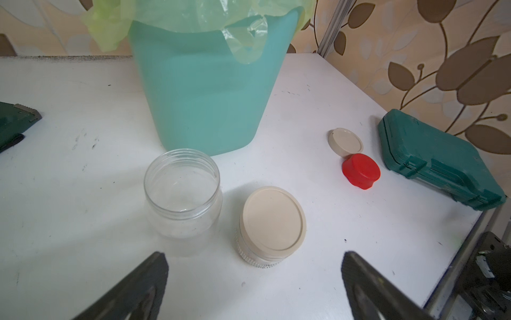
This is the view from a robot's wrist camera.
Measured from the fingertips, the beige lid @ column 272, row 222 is 117 mm away.
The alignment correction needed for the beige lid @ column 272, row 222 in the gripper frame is 20 mm right and 68 mm down.
